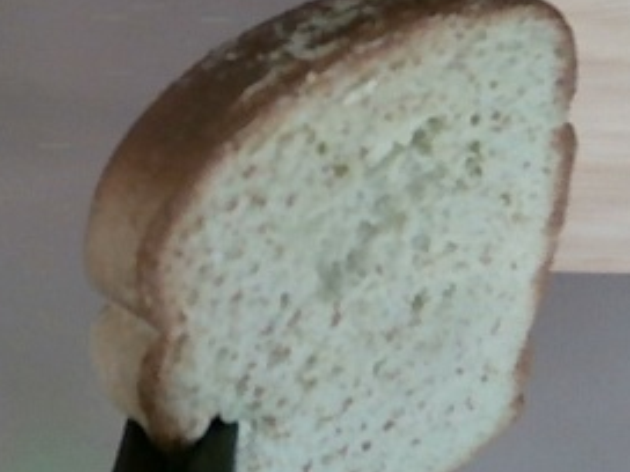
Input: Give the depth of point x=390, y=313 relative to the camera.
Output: 6.9 inches
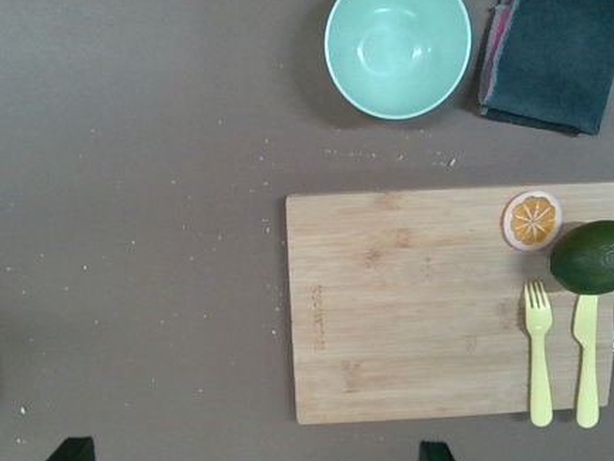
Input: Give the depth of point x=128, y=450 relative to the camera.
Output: 22.5 inches
